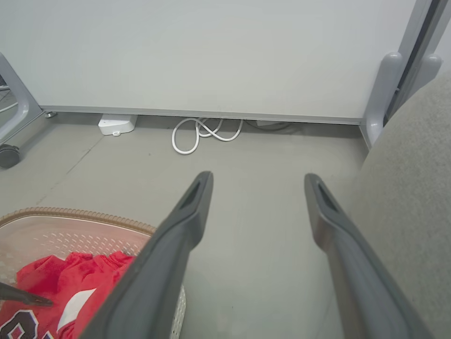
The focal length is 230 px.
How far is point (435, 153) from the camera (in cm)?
18.3
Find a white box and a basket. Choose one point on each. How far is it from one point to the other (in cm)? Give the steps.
White box: pixel (116, 124), depth ≈ 67.3 cm
Basket: pixel (70, 217), depth ≈ 31.3 cm
Gap across the image ≈ 25.3 cm
Depth gap = 67.3 − 31.3 = 36.0 cm
Distance = √(gap across the image² + depth gap²) = √(25.3² + 36.0²) = 44.0 cm
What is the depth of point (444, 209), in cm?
16.0
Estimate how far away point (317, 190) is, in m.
0.091
